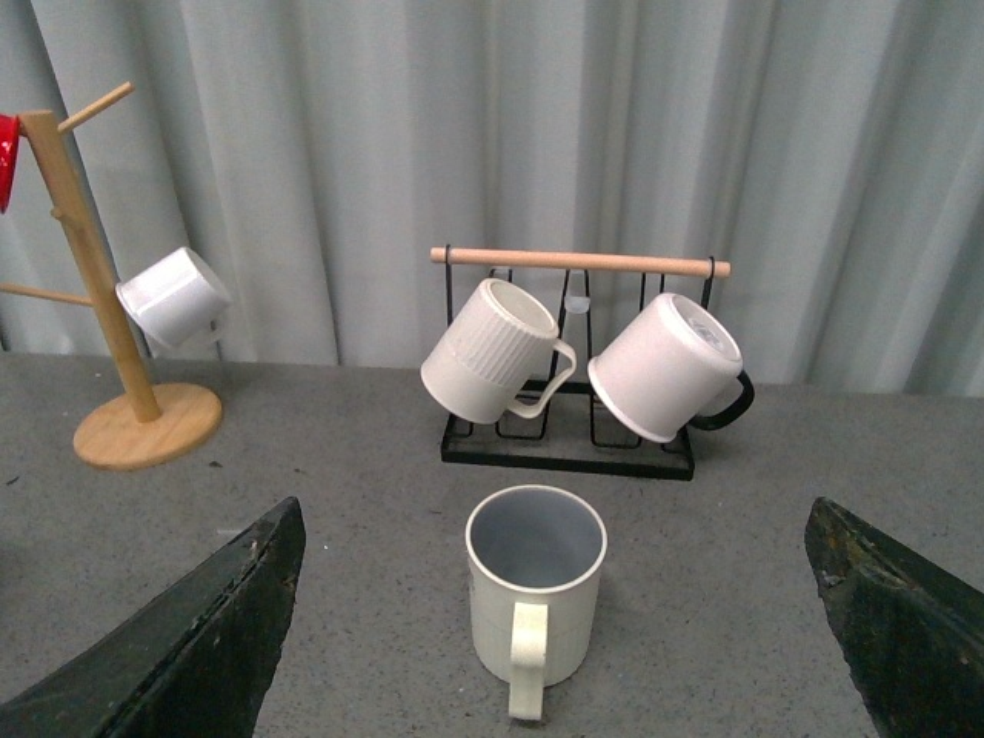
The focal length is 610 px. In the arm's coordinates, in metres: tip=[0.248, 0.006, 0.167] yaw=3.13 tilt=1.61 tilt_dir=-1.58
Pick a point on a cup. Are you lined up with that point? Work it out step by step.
Cup: pixel (537, 591)
Going straight down, the gripper lands: below the picture
Error right in the picture ~ 0.009 m
Error up in the picture ~ 0.152 m
Picture right, in the arm's axes = (cos(yaw), sin(yaw)) = (cos(3.13), sin(3.13)) = (-1.000, 0.012)
Picture up, in the arm's axes = (-sin(yaw), cos(yaw)) = (-0.012, -1.000)
Move = error right * picture right + error up * picture up = 0.009 * (-1.000, 0.012) + 0.152 * (-0.012, -1.000) = (-0.011, -0.152) m
Goal = tip + move = (0.248, 0.006) + (-0.011, -0.152) = (0.237, -0.146) m
Distance to move = sqrt((-0.011)**2 + (-0.152)**2) = 0.152 m
Lined up (within 0.02 m)? 0.152 >= 0.02, so no
